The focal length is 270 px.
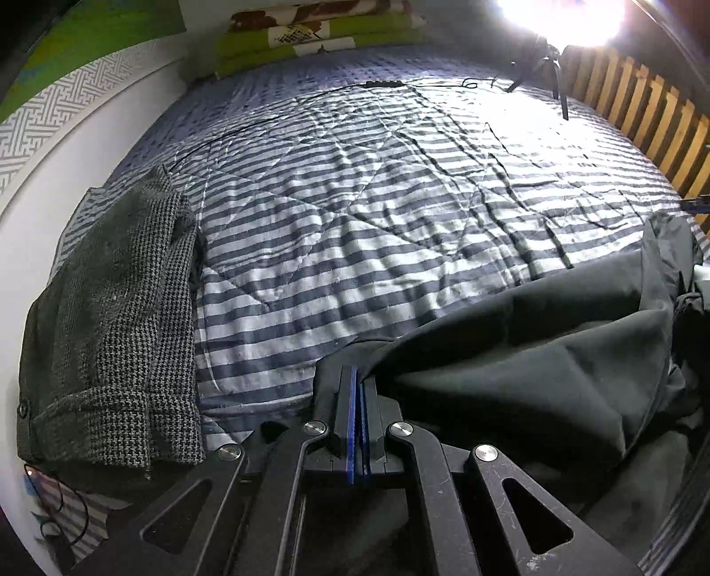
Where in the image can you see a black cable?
(381, 84)

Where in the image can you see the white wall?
[66, 186]

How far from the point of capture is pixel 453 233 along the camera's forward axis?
0.218m

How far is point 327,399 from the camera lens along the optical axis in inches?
3.86

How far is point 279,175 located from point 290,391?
9.44 inches

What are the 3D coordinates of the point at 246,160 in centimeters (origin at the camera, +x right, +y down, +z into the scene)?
(-14.8, -19.3, 31.7)

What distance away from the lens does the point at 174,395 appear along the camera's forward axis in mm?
99

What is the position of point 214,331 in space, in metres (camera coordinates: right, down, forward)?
(-0.111, 0.024, 0.195)

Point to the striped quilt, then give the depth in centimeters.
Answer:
[355,212], 23.9 centimeters

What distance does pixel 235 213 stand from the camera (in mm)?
262

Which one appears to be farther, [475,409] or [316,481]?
[475,409]

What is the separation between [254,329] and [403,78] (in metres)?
0.602

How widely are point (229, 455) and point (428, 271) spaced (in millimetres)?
180

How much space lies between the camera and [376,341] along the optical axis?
0.172 metres

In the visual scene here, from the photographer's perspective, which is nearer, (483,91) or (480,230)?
(480,230)

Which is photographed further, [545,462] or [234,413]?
[234,413]

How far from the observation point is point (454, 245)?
0.697ft

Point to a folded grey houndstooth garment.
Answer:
(111,332)

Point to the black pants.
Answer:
[532, 354]

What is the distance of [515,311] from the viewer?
140 millimetres

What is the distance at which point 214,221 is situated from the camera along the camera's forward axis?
10.25 inches

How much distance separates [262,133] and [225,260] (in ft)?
0.870

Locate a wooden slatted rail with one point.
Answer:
[643,102]
